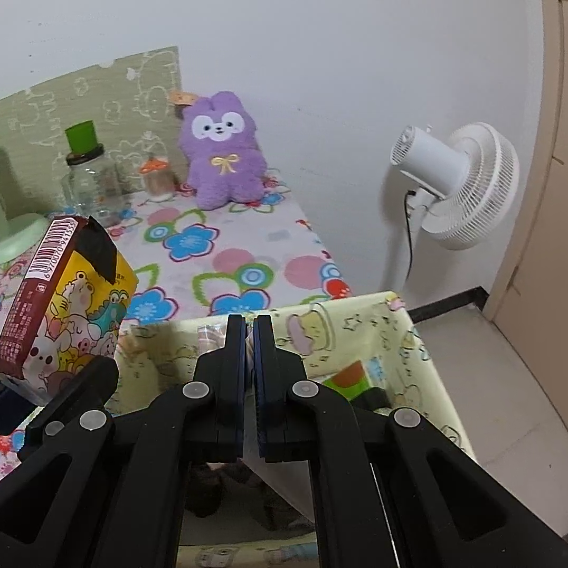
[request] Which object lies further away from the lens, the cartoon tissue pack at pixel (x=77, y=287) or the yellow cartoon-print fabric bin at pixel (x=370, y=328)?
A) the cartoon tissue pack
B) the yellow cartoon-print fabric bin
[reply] B) the yellow cartoon-print fabric bin
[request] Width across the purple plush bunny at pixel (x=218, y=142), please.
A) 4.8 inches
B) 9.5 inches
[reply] A) 4.8 inches
